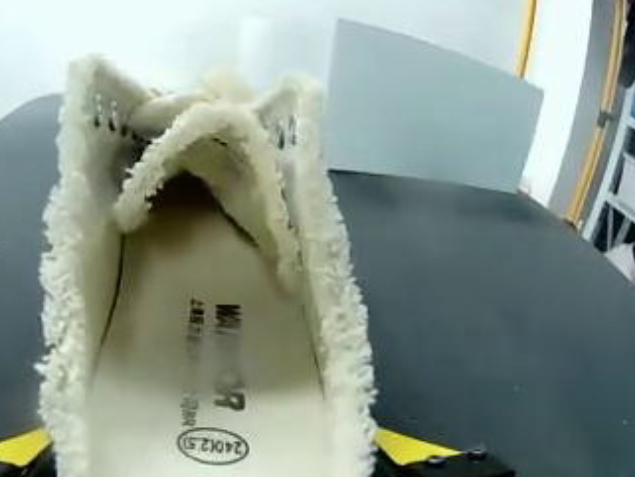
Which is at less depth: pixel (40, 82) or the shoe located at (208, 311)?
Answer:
the shoe located at (208, 311)
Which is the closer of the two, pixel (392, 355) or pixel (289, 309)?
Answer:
pixel (289, 309)
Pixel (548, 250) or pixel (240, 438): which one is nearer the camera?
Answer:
pixel (240, 438)
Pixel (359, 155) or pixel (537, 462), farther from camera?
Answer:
pixel (359, 155)
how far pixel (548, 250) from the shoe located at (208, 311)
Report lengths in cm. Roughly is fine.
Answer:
34 centimeters
